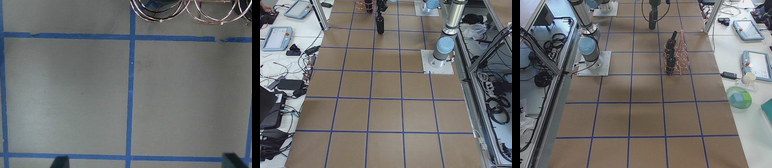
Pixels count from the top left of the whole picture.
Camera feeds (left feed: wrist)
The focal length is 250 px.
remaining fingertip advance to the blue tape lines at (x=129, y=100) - 0.32 m
